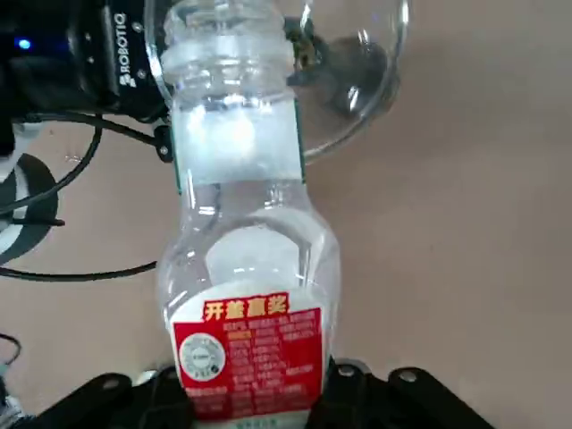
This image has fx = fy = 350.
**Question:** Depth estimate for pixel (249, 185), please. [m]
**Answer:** Approximately 0.102 metres.

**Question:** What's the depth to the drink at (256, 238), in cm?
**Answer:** I'd estimate 9.8 centimetres.

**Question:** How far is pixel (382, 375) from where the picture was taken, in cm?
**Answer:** I'd say 58.6 centimetres.

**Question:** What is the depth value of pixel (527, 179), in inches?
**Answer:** Depth: 17.4 inches.

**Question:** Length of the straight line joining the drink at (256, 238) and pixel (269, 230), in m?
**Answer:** approx 0.005 metres

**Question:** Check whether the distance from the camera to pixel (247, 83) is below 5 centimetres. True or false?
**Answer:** False

